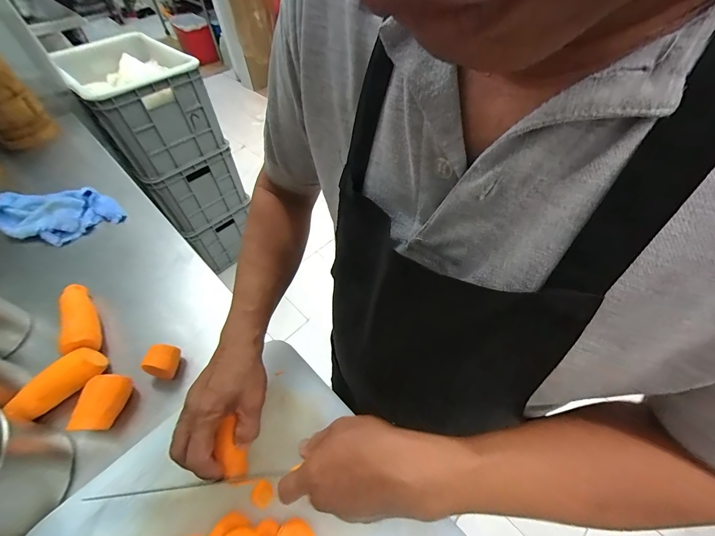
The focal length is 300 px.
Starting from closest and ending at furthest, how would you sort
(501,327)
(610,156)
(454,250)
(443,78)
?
1. (610,156)
2. (443,78)
3. (454,250)
4. (501,327)

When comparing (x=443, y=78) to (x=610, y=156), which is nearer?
(x=610, y=156)

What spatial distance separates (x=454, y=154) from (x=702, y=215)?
102mm

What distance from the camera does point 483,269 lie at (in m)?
0.176

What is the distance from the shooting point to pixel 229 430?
33.0 cm

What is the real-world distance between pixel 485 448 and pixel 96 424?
1.462 ft

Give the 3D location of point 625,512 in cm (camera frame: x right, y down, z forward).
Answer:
(18.0, 16.5, 20.4)

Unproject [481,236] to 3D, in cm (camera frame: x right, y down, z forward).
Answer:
(7.1, -1.8, 17.5)

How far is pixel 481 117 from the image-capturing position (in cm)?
15.1

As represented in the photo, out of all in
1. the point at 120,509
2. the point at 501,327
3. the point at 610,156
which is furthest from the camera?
the point at 120,509

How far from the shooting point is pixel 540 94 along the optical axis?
13.5 cm

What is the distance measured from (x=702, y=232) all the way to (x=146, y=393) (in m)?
0.561

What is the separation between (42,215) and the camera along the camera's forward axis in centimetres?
59.0

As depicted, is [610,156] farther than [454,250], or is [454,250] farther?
[454,250]

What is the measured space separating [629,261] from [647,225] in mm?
17

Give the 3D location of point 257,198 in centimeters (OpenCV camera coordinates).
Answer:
(-12.8, -8.9, 38.7)

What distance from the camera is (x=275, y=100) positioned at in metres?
0.291

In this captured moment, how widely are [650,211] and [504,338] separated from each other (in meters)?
0.159

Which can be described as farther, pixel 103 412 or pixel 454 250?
pixel 103 412

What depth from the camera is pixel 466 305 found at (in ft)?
0.930

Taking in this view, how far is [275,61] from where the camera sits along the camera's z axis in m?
0.270

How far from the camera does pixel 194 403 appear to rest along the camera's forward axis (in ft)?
1.019

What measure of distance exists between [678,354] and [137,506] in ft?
1.592
